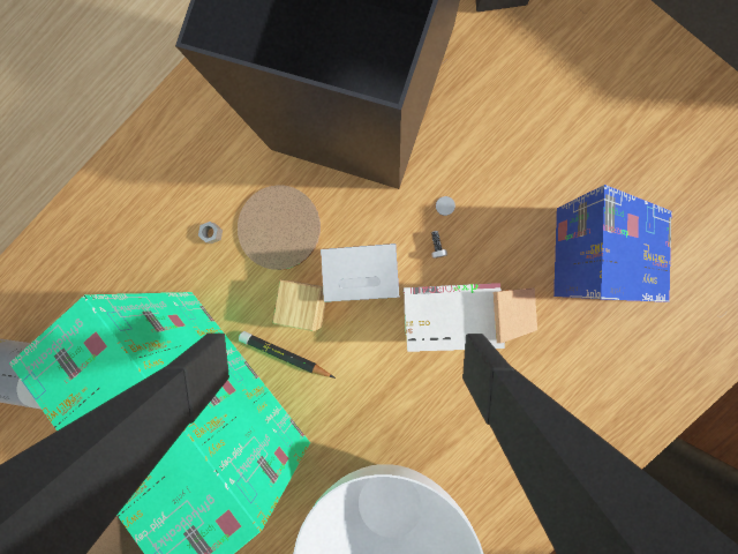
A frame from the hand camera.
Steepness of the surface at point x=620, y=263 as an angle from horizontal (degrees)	35°
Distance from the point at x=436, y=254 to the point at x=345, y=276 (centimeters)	9.1 cm
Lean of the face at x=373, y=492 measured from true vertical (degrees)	90°
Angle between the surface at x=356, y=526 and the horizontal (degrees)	49°
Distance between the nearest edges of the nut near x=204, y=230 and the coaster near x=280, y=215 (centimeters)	1.8 cm
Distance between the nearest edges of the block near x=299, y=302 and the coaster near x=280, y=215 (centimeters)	1.3 cm
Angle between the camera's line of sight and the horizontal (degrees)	85°
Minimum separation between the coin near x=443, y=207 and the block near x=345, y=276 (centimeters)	5.6 cm
